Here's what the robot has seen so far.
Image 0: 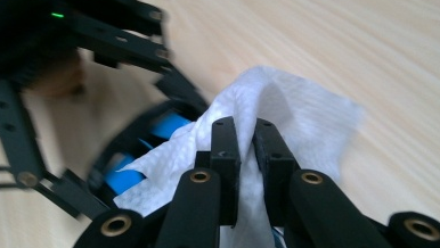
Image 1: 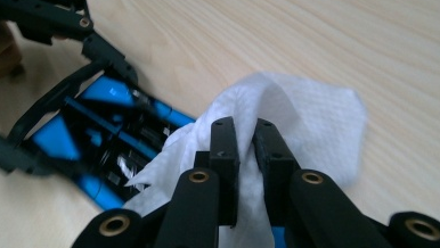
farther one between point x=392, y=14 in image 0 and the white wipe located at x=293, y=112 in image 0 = point x=392, y=14 in image 0
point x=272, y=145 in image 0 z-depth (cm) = 7.8
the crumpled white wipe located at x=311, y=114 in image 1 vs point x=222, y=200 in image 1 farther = crumpled white wipe located at x=311, y=114 in image 1
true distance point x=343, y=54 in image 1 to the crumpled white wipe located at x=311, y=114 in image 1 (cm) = 8.0
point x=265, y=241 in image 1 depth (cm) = 7.6
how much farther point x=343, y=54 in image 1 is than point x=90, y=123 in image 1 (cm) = 4.4
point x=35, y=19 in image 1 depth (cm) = 14.0
